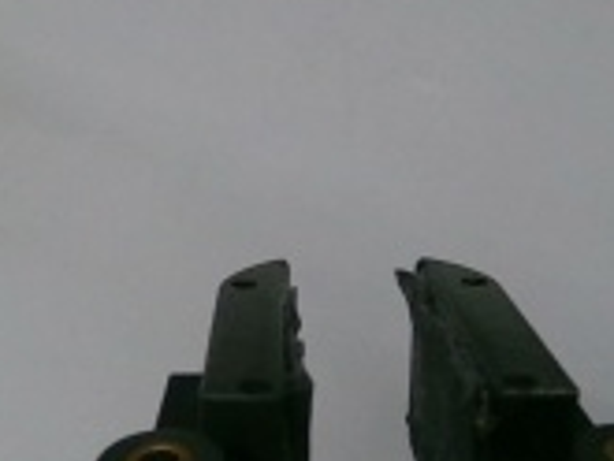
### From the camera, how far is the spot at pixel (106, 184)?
187 millimeters

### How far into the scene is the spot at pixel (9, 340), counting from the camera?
165 millimeters

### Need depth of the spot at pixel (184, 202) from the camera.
182 millimeters

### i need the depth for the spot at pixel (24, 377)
159 millimeters

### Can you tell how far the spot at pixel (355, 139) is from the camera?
188 millimeters

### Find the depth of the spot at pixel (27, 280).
173 millimeters

